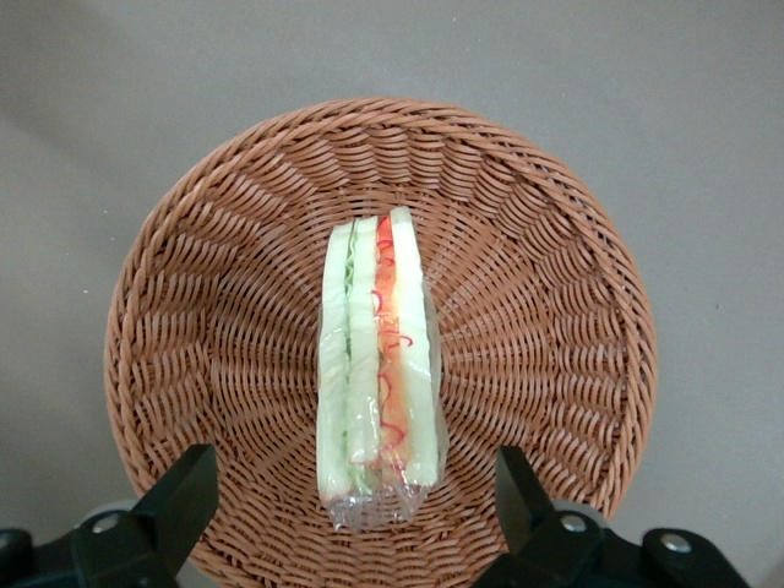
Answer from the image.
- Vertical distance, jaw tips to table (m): 0.144
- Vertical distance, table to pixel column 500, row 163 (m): 0.053
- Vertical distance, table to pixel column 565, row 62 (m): 0.000
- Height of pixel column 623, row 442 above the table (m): 0.061
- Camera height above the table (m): 0.301
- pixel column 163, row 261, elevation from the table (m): 0.048
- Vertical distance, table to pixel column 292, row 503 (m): 0.017
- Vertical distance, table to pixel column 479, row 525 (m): 0.023
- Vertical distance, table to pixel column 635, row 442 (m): 0.059
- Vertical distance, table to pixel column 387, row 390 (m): 0.112
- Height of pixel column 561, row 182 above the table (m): 0.058
